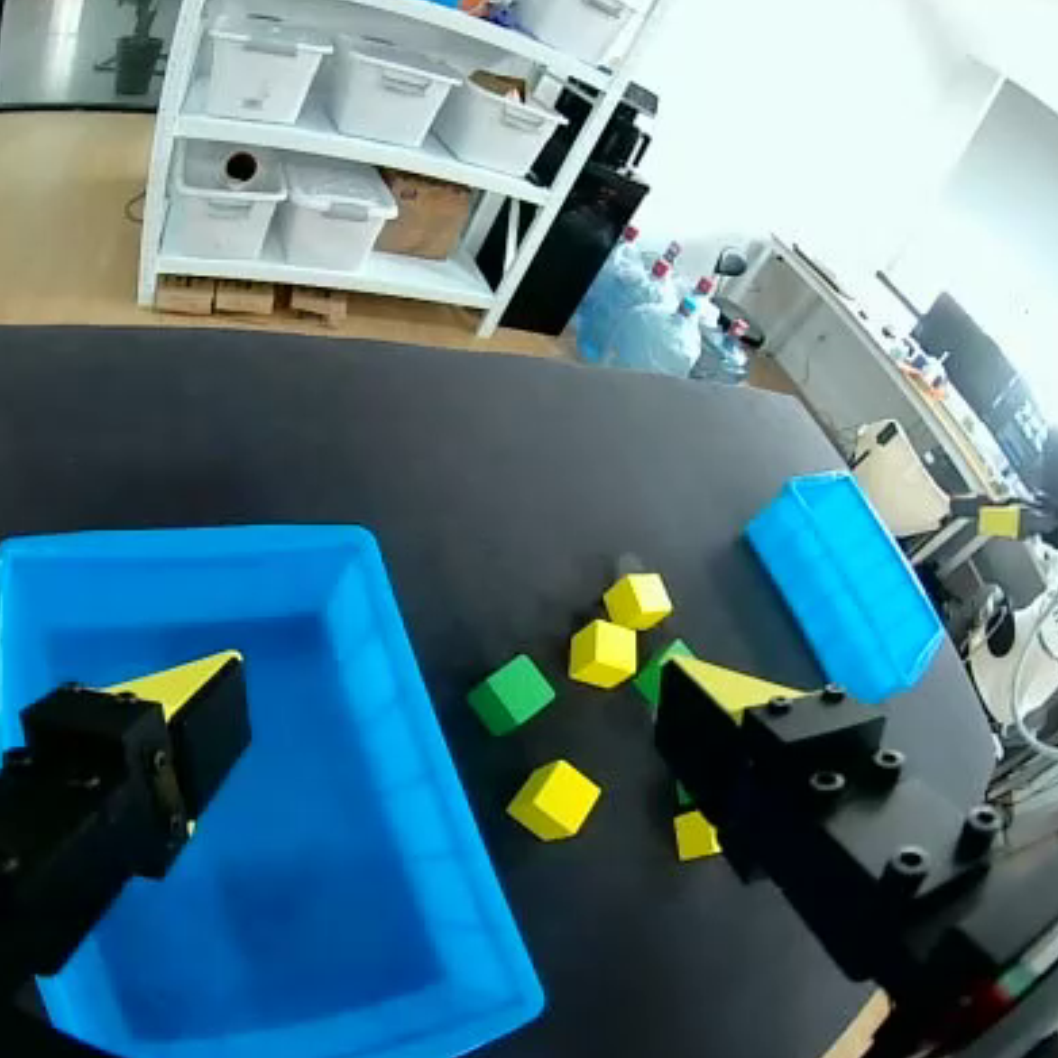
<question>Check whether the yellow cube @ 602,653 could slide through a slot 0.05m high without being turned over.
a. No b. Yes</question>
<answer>b</answer>
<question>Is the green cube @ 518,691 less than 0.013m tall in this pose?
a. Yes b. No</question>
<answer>b</answer>
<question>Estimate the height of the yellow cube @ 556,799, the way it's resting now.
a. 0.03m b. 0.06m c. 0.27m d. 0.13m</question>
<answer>a</answer>
